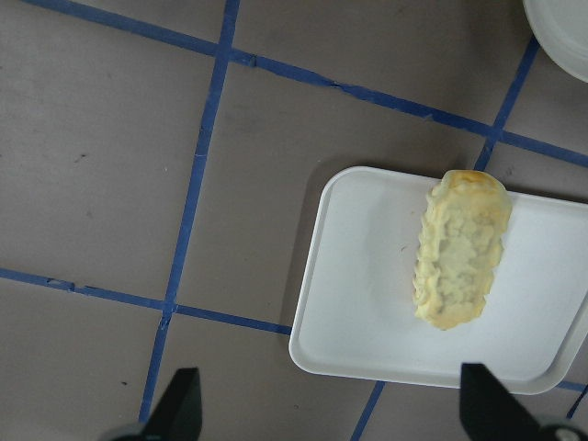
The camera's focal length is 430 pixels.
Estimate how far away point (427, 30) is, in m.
0.331
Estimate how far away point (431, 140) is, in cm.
36.3
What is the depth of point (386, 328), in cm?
43.0
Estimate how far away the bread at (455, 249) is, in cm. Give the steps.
Real size ~ 6.6 cm
Opposite edges: (420, 241), (499, 259)
Size in the image = sqrt((499 - 420)**2 + (259 - 241)**2) = 81 px
Distance from the camera = focal length * real size / size in the image = 430 * 6.6 / 81 = 35.0 cm
